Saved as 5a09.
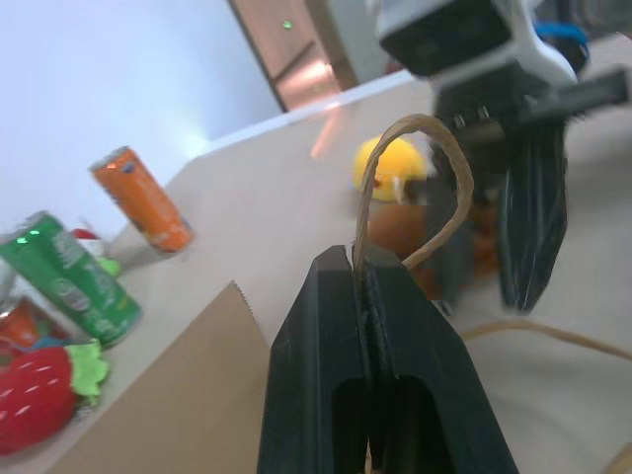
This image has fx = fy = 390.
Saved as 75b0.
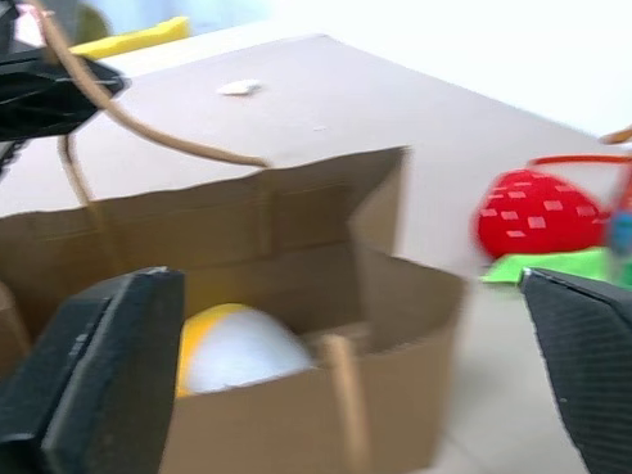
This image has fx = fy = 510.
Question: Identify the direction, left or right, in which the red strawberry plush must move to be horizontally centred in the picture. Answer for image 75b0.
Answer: left

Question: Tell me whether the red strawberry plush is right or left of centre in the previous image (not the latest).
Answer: left

